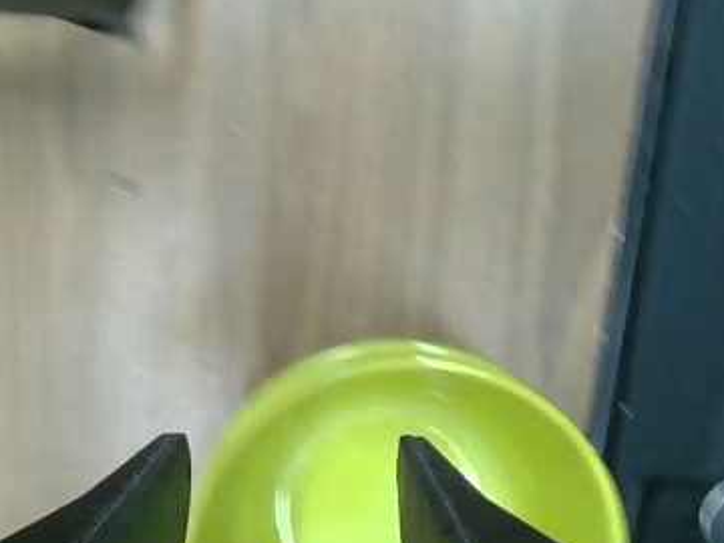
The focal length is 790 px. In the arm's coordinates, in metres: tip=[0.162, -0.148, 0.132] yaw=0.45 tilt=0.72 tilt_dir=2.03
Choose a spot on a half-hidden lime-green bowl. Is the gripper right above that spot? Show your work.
Half-hidden lime-green bowl: at (511, 487)
Spot straight below the gripper: (301, 402)
Offset right in the image ≈ 0.062 m
Offset up in the image ≈ -0.034 m
Image right, in the arm's axes = (cos(yaw), sin(yaw)) = (cos(0.45), sin(0.45)) = (0.900, 0.435)
Image up, in the arm's axes = (-sin(yaw), cos(yaw)) = (-0.435, 0.900)
Move = offset right · image right + offset up · image up = 0.062 · (0.900, 0.435) + (-0.034) · (-0.435, 0.900) = (0.071, -0.004) m
Target = tip + move = (0.162, -0.148) + (0.071, -0.004) = (0.233, -0.152) m
Length of the move = √(0.071² + (-0.004)²) = 0.071 m
Lined up (within 0.02 m)? 0.071 ≥ 0.02, so no
